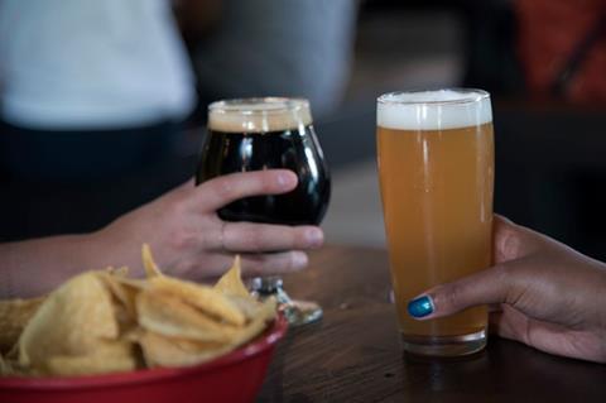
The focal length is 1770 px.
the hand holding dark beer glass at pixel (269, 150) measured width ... 83 mm
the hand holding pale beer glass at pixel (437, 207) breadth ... 63 mm
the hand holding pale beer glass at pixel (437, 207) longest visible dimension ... 155 mm
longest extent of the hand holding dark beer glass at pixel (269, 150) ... 148 mm
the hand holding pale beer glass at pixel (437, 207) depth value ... 1044 mm
